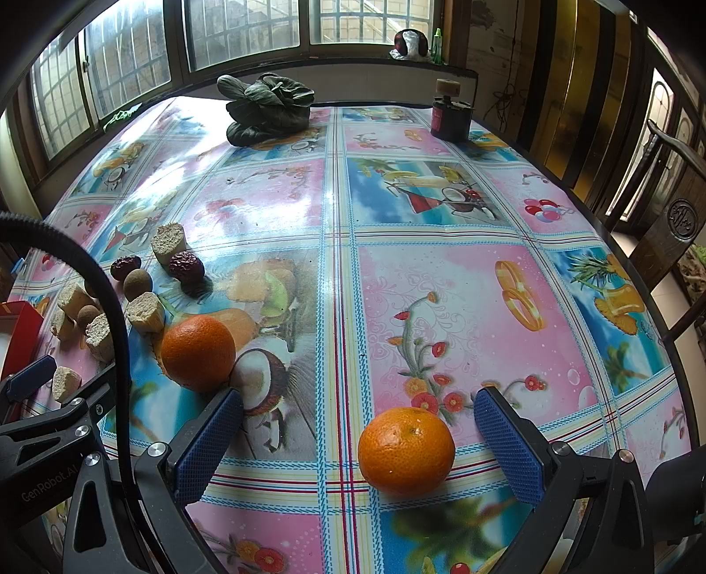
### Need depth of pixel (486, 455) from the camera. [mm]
It's roughly 96 mm from the lens.

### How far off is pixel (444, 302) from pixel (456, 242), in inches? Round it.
Roughly 2 in.

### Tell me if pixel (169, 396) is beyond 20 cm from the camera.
No.

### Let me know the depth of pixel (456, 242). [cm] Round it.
Roughly 17 cm.

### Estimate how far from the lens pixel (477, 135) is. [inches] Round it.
The depth is 13 in.

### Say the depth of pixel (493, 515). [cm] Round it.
8 cm, roughly.

